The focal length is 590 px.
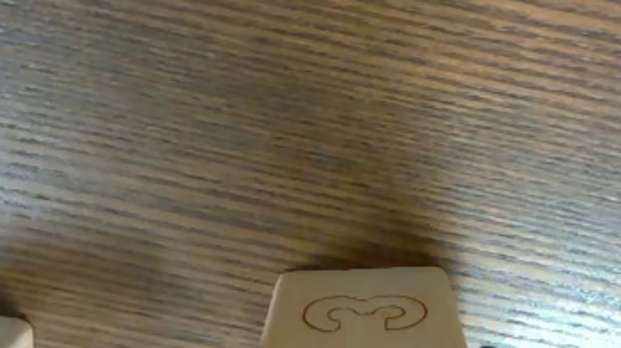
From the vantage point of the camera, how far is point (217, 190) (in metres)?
0.10

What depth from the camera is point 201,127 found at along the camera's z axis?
9.8 cm

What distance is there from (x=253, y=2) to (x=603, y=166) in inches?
2.46

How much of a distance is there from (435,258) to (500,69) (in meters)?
0.03

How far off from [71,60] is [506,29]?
0.07 m

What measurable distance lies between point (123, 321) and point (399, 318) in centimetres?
5.4

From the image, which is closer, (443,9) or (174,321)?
(443,9)

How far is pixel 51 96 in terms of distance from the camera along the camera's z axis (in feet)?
0.33

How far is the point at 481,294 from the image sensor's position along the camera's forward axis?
0.339 feet

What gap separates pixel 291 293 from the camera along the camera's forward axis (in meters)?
0.10

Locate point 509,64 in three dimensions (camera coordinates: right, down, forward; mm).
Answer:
(31, -17, 90)

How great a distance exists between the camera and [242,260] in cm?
10.5

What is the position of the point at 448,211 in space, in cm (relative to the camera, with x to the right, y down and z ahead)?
(2.4, 0.6, 9.9)

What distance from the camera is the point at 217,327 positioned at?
0.362 ft

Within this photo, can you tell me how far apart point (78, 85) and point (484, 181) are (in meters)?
0.07

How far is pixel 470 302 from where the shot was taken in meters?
0.10

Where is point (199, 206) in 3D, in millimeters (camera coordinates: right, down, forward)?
(-19, 6, 103)

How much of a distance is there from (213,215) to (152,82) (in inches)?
0.97

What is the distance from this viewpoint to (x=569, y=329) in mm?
104

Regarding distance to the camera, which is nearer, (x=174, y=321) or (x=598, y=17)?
(x=598, y=17)
